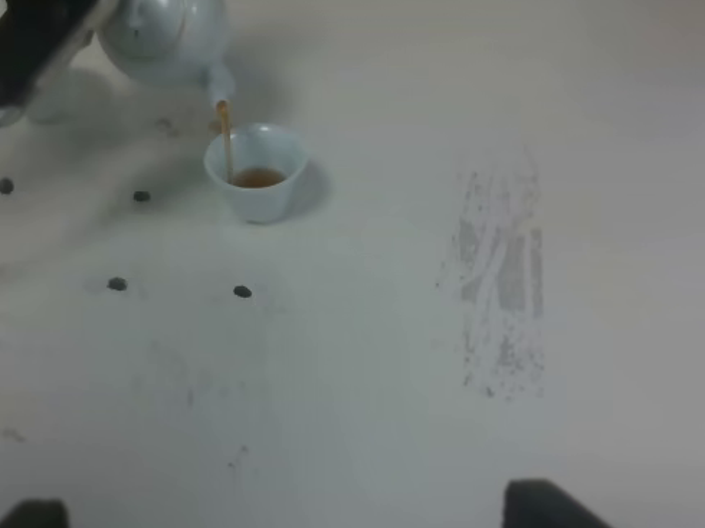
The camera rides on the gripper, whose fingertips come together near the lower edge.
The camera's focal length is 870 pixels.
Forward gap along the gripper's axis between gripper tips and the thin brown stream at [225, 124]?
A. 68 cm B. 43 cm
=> B
